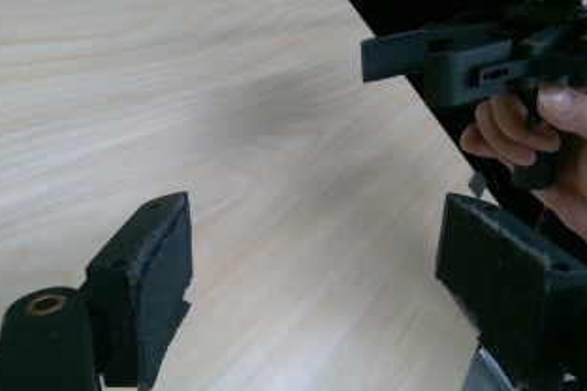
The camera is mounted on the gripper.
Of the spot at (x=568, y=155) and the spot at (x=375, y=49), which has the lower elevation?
spot at (x=375, y=49)
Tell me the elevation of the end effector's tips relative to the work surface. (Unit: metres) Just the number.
0.136
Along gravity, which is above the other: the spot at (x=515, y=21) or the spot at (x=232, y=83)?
spot at (x=515, y=21)
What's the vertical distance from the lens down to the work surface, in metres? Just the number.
0.215
